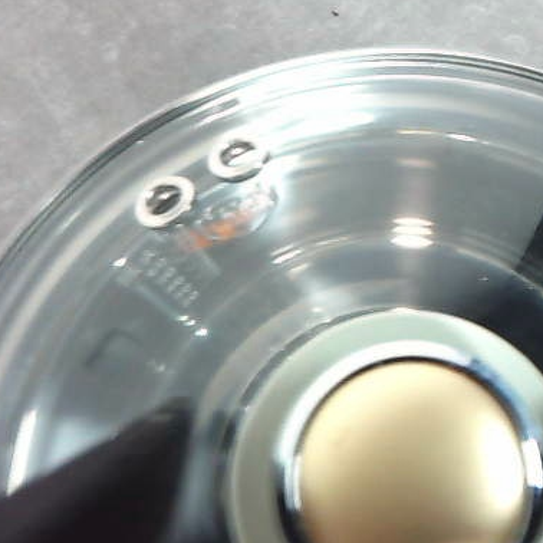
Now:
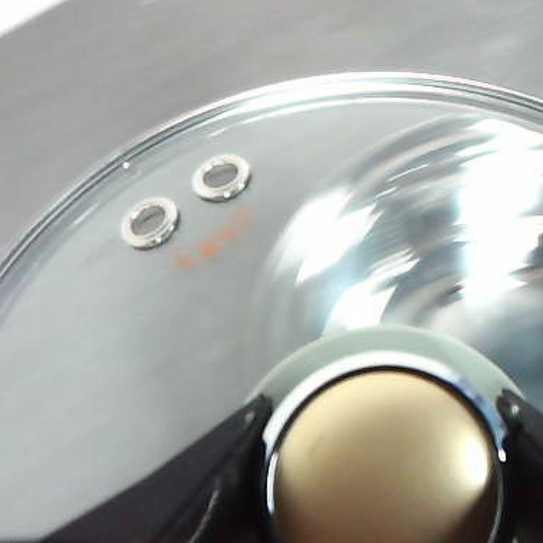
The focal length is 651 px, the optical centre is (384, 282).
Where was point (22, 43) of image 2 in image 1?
out of view
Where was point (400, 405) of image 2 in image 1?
moved
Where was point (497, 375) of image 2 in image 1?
moved
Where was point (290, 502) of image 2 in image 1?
moved
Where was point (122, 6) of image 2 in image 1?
out of view
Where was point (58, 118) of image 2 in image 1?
out of view
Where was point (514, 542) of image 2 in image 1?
on the gripper
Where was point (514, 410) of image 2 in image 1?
on the gripper
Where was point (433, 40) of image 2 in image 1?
out of view
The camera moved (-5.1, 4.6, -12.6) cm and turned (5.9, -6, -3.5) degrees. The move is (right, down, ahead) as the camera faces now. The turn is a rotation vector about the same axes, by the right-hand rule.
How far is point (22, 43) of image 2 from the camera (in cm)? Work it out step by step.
Match in image 1: out of view, so can't triangulate
Estimated depth: about 57.4 cm
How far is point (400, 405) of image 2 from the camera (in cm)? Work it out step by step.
Match in image 1: it moved, so can't triangulate
Estimated depth: about 10.7 cm
